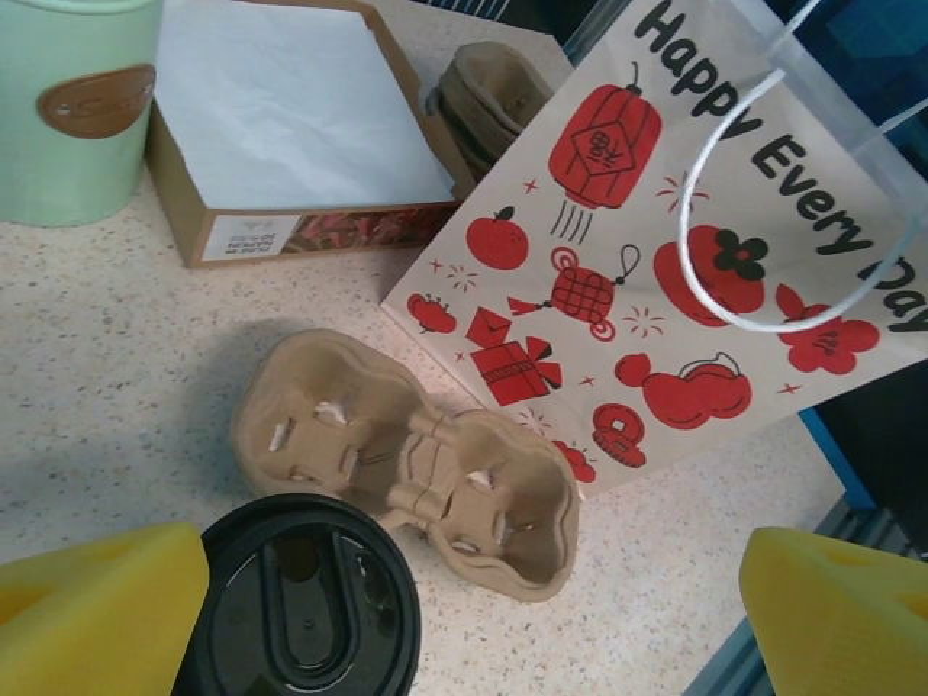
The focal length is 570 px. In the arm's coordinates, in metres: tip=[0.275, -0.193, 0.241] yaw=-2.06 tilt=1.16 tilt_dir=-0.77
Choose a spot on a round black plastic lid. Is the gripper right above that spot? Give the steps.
Round black plastic lid: at (305, 609)
Going straight down, the gripper lands at: (281, 631)
Gap right in the picture: about 0.007 m
Gap up in the picture: about 0.007 m
Picture right, in the arm's axes = (cos(yaw), sin(yaw)) = (cos(-2.06), sin(-2.06)) = (-0.470, -0.883)
Picture up, in the arm's axes = (-sin(yaw), cos(yaw)) = (0.883, -0.470)
Move = gap right * picture right + gap up * picture up = 0.007 * (-0.470, -0.883) + 0.007 * (0.883, -0.470) = (0.003, -0.009) m
Target = tip + move = (0.275, -0.193) + (0.003, -0.009) = (0.278, -0.202) m
Distance to move = sqrt(0.003^2 + (-0.009)^2) = 0.009 m
Lined up (within 0.02 m)? 0.009 < 0.02, so yes
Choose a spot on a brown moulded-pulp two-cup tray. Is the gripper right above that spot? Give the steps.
Brown moulded-pulp two-cup tray: at (413, 464)
Going straight down, the gripper lands at: (281, 631)
Gap right in the picture: about 0.077 m
Gap up in the picture: about 0.099 m
Picture right, in the arm's axes = (cos(yaw), sin(yaw)) = (cos(-2.06), sin(-2.06)) = (-0.470, -0.883)
Picture up, in the arm's axes = (-sin(yaw), cos(yaw)) = (0.883, -0.470)
Move = gap right * picture right + gap up * picture up = 0.077 * (-0.470, -0.883) + 0.099 * (0.883, -0.470) = (0.051, -0.115) m
Target = tip + move = (0.275, -0.193) + (0.051, -0.115) = (0.326, -0.308) m
Distance to move = sqrt(0.051^2 + (-0.115)^2) = 0.126 m
Lined up (within 0.02 m)? 0.126 >= 0.02, so no
